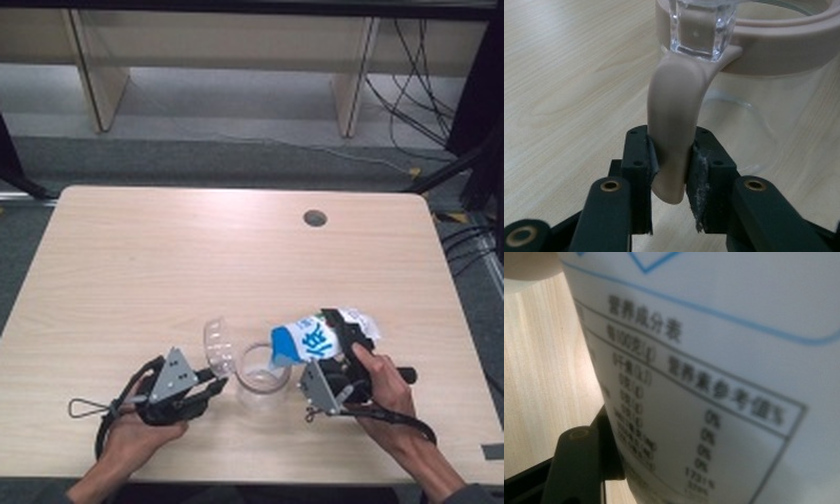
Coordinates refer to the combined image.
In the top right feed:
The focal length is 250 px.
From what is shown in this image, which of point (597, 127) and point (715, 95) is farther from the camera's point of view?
point (715, 95)

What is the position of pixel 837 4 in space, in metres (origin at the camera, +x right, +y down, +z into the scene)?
(0.060, -0.045, 0.097)

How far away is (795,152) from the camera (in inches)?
6.52

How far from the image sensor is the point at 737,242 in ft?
0.242

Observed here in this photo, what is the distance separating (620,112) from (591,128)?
0.99 inches

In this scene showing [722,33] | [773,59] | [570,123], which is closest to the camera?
[722,33]

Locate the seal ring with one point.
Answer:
[800, 43]

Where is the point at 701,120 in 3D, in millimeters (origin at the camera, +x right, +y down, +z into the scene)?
(21, -4, 184)

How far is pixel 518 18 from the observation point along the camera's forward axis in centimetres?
30.4

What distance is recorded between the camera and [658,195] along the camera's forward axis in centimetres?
9.6

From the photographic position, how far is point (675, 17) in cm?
6.3

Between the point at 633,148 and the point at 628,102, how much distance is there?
118 mm

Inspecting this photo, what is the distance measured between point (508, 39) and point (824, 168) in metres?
0.323

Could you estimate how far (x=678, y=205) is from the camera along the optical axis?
0.451 ft

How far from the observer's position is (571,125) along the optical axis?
0.177 m

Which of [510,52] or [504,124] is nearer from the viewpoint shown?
[504,124]

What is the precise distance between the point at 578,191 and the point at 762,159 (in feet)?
0.376

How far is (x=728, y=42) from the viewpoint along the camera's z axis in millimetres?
66
